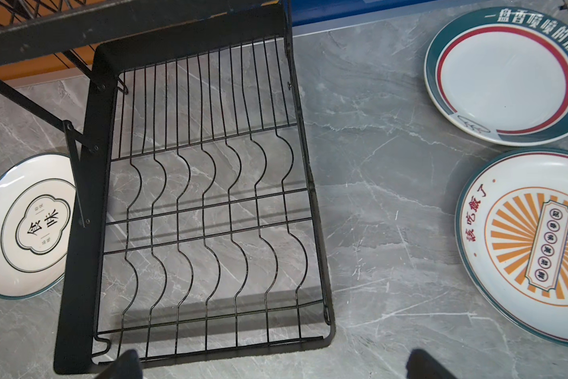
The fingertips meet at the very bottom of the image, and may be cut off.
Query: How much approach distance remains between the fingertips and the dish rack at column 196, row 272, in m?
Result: 0.218 m
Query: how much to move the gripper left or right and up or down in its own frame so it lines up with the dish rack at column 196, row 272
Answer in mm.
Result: left 105 mm and down 136 mm
